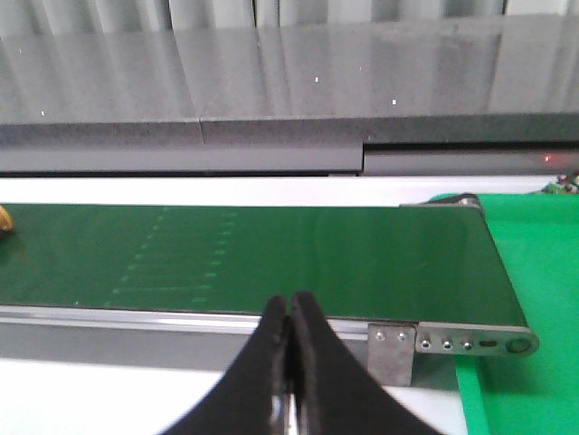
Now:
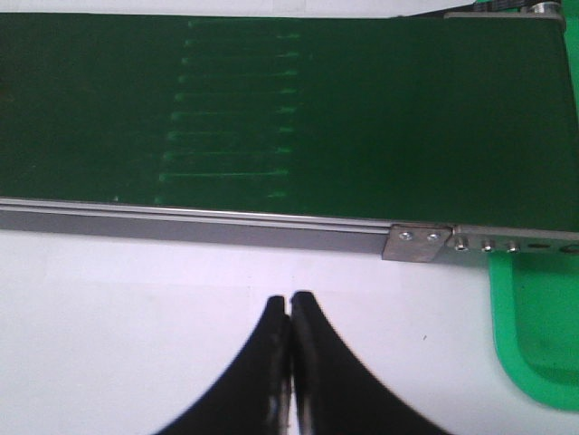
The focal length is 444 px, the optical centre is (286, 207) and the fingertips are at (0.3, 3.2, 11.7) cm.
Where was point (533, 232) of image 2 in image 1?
[478, 326]
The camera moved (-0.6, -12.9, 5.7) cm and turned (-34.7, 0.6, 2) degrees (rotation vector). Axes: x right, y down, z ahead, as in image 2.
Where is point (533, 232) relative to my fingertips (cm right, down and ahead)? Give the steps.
Match in image 1: (478, 326)
Lens distortion: small
With the camera's turn undone = (478, 326) rotated by (34.7, -0.6, -2) degrees = (477, 41)
Disparity in y = 41 - 232 = -191 px
Pixels from centre = 41 - 207 = -166 px
Depth = (focal length * move down - pixels from centre * move ahead) / disparity = (444 * (-12.9) - (-166) * 5.7) / (-191) = (-5727.6 - (-946.2)) / (-191) = -4781.4 / (-191) = 25.0 cm
Right of the camera ≈ 13.7 cm
Down from the camera ≈ 1.4 cm
From the fingertips = (right, down, depth) - fingertips = (13.7, 1.4, 25.0) - (0.3, 3.2, 11.7) = (13.4, -1.8, 13.3) cm
If I closed now, would that point be between the fingertips? no
